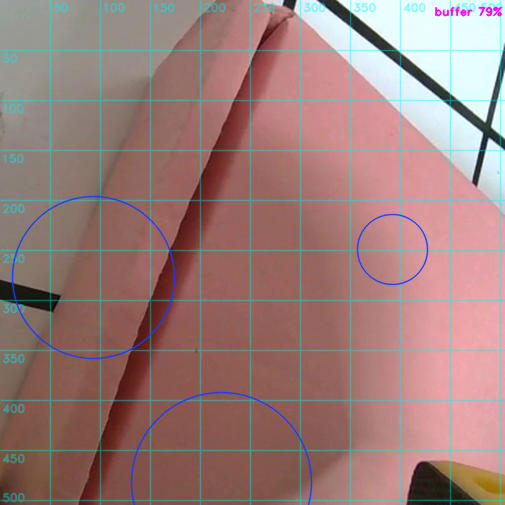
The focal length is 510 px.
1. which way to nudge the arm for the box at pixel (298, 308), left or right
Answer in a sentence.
I'd say right.
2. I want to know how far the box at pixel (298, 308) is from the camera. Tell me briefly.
4in.
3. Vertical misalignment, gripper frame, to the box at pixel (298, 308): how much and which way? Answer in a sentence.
Move 1in up.
